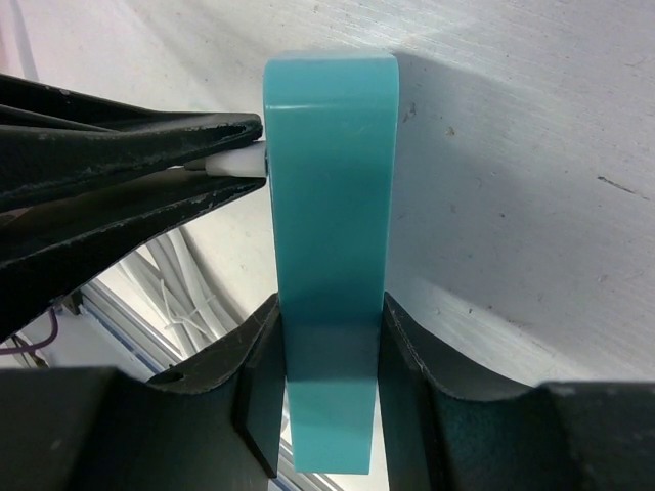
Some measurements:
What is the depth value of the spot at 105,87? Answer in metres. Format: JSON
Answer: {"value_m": 0.226}
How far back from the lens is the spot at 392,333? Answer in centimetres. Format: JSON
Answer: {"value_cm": 10.0}
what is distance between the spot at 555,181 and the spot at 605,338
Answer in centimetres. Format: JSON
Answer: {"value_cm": 5.5}
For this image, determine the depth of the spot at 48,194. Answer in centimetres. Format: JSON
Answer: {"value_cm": 7.5}
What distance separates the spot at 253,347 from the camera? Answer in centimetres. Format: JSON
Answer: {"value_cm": 9.1}
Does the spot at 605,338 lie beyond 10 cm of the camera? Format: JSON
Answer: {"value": true}
